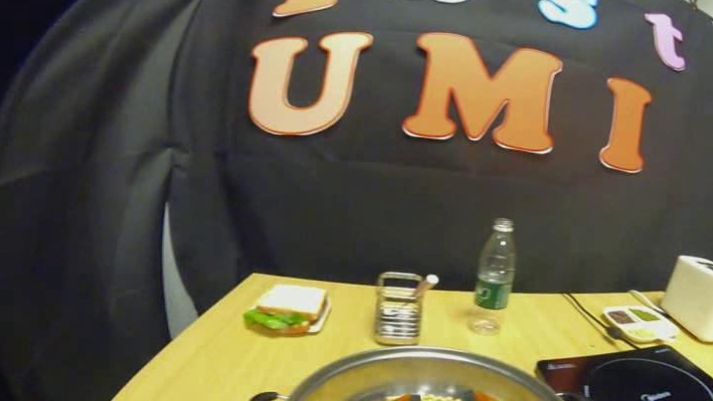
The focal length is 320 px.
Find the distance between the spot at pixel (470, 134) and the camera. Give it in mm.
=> 718 mm from the camera.
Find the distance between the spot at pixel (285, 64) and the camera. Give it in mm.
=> 761 mm from the camera.
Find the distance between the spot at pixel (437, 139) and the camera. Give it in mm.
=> 736 mm from the camera.
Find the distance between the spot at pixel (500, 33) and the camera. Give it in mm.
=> 656 mm from the camera.
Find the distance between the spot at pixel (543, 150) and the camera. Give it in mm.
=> 686 mm from the camera.
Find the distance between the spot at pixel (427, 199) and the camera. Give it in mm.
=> 764 mm from the camera.
